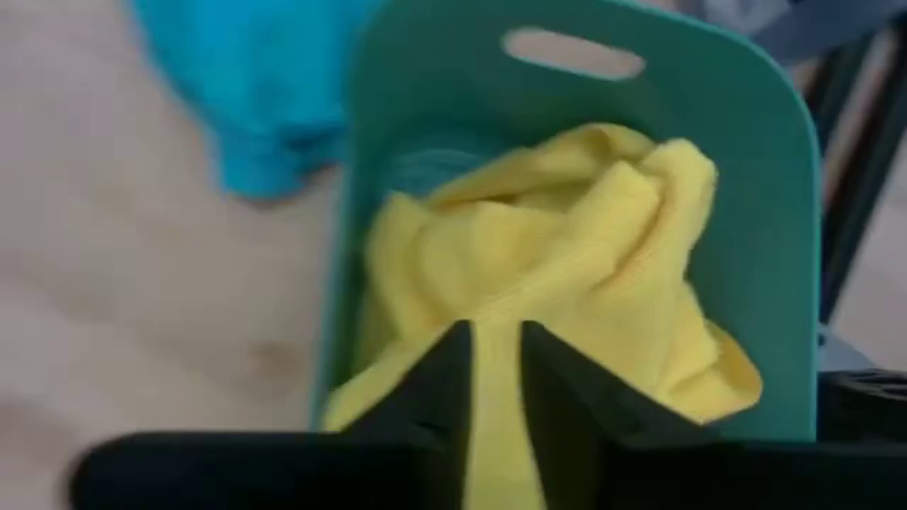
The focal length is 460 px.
[INFO] the yellow towel @ column 567, row 241 L/R of the gripper: right
[INFO] the yellow towel @ column 567, row 241 approach depth from the fingertips (cm): 5.0
